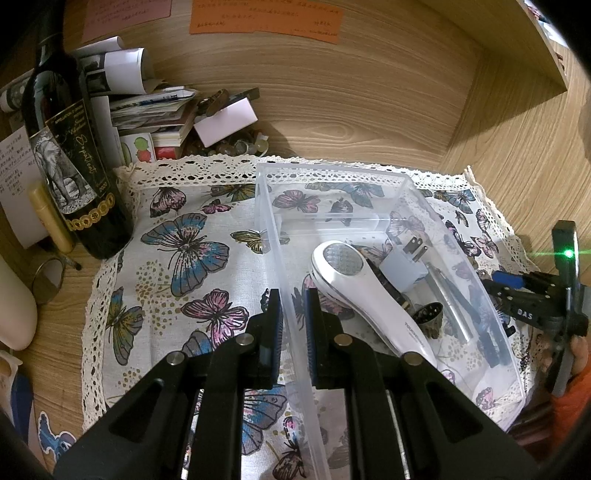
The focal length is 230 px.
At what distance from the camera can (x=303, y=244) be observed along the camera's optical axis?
226mm

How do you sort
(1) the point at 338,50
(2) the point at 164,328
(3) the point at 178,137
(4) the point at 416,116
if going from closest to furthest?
(2) the point at 164,328 → (3) the point at 178,137 → (1) the point at 338,50 → (4) the point at 416,116

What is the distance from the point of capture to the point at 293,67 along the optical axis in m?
0.253

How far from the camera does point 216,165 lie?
23.3 cm

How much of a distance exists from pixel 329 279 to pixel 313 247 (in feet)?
0.202

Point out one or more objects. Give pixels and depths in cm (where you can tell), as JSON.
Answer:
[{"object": "clear plastic bin", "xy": [370, 177]}, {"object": "small dark cup", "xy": [428, 314], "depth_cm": 18.1}, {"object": "metal bar", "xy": [447, 299], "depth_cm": 19.0}, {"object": "orange sleeve", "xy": [571, 406]}, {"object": "butterfly cloth", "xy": [177, 240], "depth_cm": 20.0}, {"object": "white plug adapter", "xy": [402, 265], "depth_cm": 19.8}]

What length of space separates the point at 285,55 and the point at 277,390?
372 mm

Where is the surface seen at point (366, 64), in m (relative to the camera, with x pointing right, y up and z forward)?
(0.109, 0.268, 0.261)

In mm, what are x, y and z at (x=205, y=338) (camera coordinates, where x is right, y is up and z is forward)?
(-66, -73, 146)

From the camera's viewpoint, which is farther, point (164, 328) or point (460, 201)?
point (460, 201)

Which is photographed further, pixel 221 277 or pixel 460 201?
pixel 460 201

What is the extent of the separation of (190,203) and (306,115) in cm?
21.9

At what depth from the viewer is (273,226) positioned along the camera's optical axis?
138 millimetres

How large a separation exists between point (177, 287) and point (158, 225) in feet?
0.272

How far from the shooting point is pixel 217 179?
240 mm

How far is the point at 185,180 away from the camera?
22.8 centimetres

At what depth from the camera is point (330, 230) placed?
0.241m

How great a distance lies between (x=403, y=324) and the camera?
0.502ft
